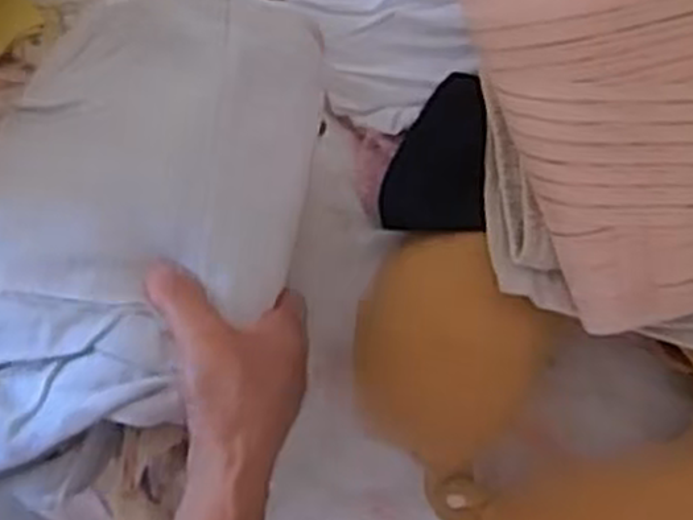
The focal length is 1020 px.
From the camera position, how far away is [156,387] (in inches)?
19.29

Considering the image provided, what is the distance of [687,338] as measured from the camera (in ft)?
1.944

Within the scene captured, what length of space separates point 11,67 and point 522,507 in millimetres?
461

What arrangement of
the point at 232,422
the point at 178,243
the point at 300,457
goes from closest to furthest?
the point at 232,422, the point at 178,243, the point at 300,457

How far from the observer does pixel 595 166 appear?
0.545m

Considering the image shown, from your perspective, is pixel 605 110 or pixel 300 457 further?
pixel 300 457

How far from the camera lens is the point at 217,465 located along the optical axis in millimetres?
448

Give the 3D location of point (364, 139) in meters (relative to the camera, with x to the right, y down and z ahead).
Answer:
(0.013, -0.083, 0.698)

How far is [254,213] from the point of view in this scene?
0.528m

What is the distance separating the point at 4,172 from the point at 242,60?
0.462 ft

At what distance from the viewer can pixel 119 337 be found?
0.503m

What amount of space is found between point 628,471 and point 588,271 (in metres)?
0.124

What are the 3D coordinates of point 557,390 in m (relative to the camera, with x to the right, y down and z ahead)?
(0.138, 0.083, 0.676)

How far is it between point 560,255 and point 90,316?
25.3 cm

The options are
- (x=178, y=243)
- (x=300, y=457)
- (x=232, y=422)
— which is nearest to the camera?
(x=232, y=422)

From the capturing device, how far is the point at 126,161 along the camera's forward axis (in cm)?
54.6

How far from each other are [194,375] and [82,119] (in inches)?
6.60

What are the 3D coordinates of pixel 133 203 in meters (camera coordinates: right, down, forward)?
(-0.109, -0.030, 0.535)

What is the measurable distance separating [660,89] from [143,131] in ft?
0.917

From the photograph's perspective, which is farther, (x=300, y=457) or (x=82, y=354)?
(x=300, y=457)

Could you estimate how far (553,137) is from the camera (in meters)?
0.545

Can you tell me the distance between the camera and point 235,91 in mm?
544
